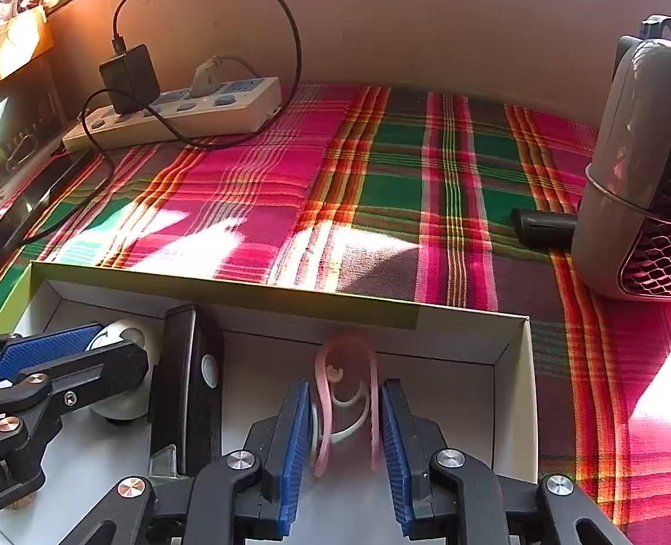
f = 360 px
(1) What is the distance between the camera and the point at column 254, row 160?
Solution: approximately 248 mm
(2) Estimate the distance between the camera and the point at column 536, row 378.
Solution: approximately 129 mm
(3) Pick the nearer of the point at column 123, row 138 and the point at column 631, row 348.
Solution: the point at column 631, row 348
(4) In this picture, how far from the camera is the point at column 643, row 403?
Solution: approximately 112 mm
